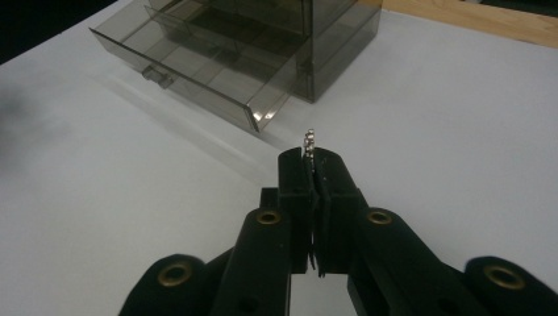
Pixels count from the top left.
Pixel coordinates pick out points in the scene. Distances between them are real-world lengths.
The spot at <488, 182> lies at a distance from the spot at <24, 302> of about 35.4 cm.
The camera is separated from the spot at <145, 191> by 24.8 cm.
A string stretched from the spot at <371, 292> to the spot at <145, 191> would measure 22.8 cm.
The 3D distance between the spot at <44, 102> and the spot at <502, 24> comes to 55.9 cm.
